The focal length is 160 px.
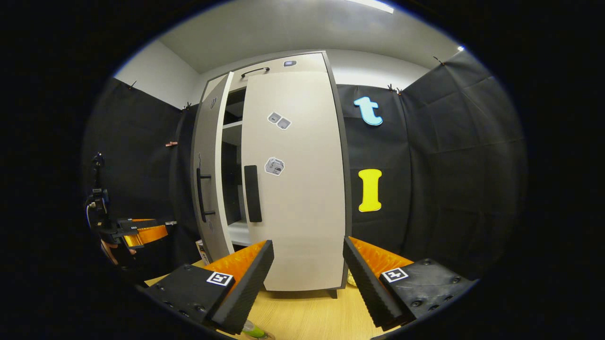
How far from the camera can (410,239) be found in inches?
32.69

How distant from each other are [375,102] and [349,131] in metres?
0.43

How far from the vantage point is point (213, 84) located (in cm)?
46.8

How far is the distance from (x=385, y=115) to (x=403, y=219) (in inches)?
36.63

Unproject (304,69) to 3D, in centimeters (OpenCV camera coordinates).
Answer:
(0.2, -41.0, 40.8)

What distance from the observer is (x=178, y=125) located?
0.86m

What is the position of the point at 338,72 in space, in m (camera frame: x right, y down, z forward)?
(0.350, -1.174, 1.199)

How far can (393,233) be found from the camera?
910mm

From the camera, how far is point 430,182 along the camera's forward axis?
73.5 centimetres

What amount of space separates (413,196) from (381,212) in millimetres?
282

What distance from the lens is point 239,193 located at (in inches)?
27.37

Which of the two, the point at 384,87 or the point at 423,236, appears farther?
the point at 384,87

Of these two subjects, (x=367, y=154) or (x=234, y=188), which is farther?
(x=367, y=154)

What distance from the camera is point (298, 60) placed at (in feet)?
1.38

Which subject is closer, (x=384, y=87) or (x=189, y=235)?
(x=189, y=235)

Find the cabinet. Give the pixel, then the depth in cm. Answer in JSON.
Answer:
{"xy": [283, 61], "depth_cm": 43.1}

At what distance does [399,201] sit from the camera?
92.5 centimetres

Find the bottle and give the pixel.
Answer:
(254, 331)

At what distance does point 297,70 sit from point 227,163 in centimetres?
53.4
